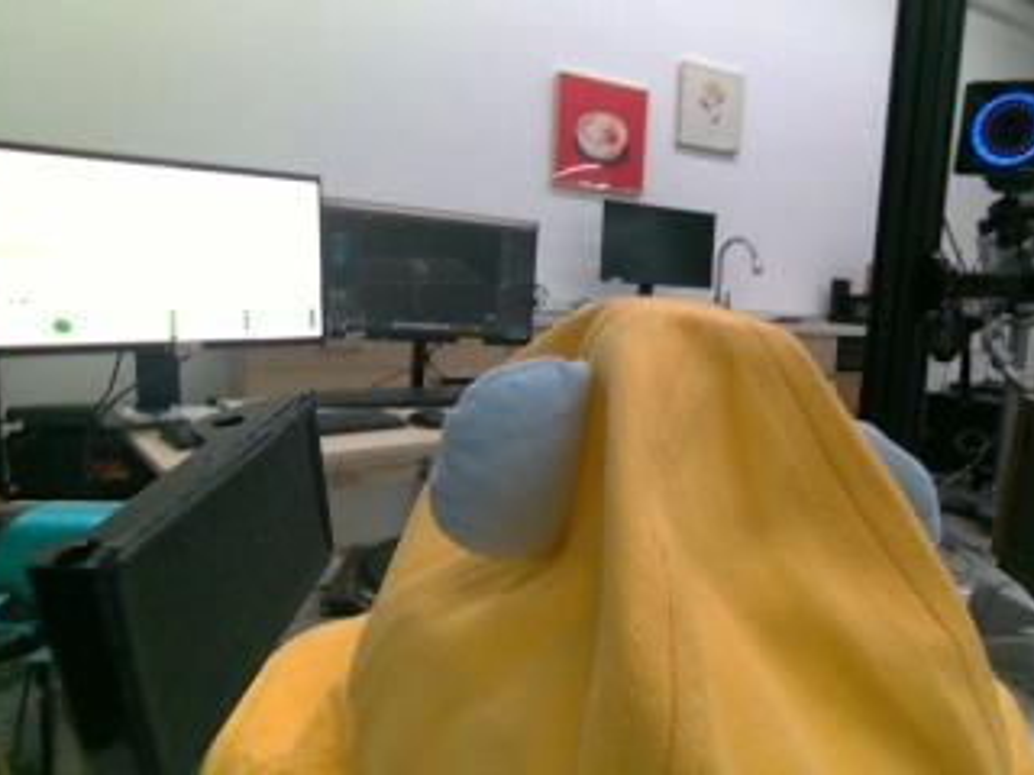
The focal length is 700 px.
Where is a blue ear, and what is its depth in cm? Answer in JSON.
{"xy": [502, 479], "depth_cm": 12.7}
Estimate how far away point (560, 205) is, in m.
3.212
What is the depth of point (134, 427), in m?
1.286
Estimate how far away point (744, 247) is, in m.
3.749
